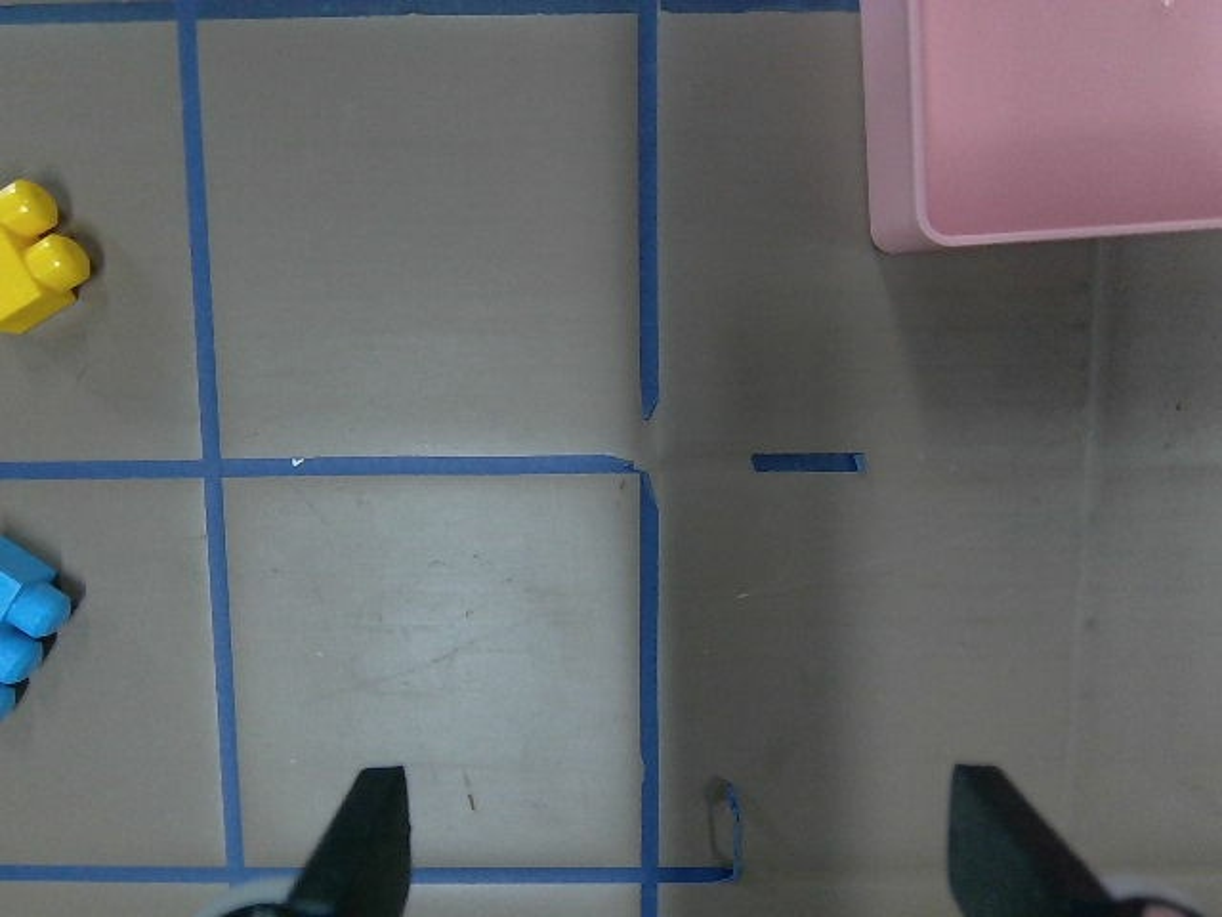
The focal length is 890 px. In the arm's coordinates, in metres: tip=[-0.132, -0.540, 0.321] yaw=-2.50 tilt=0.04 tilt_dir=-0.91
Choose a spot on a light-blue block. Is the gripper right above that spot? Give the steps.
Light-blue block: at (35, 606)
Going straight down, the gripper lands at: (644, 524)
Offset right in the image ≈ -0.326 m
Offset up in the image ≈ -0.034 m
Image right, in the arm's axes = (cos(yaw), sin(yaw)) = (cos(-2.50), sin(-2.50)) = (-0.801, -0.598)
Image up, in the arm's axes = (-sin(yaw), cos(yaw)) = (0.598, -0.801)
Move = offset right × image right + offset up × image up = -0.326 × (-0.801, -0.598) + (-0.034) × (0.598, -0.801) = (0.241, 0.222) m
New position = tip + move = (-0.132, -0.540) + (0.241, 0.222) = (0.109, -0.318) m
Distance to move = √(0.241² + 0.222²) = 0.328 m
Lined up (within 0.02 m)? 0.328 ≥ 0.02, so no
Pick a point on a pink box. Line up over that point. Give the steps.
Pink box: at (1028, 119)
Going straight down, the gripper lands at: (644, 524)
Offset right in the image ≈ 0.203 m
Offset up in the image ≈ 0.210 m
Image right, in the arm's axes = (cos(yaw), sin(yaw)) = (cos(-2.50), sin(-2.50)) = (-0.801, -0.598)
Image up, in the arm's axes = (-sin(yaw), cos(yaw)) = (0.598, -0.801)
Move = offset right × image right + offset up × image up = 0.203 × (-0.801, -0.598) + 0.210 × (0.598, -0.801) = (-0.037, -0.290) m
New position = tip + move = (-0.132, -0.540) + (-0.037, -0.290) = (-0.169, -0.830) m
Distance to move = √((-0.037)² + (-0.290)²) = 0.292 m
Lined up before the move (within 0.02 m)? 0.292 ≥ 0.02, so no
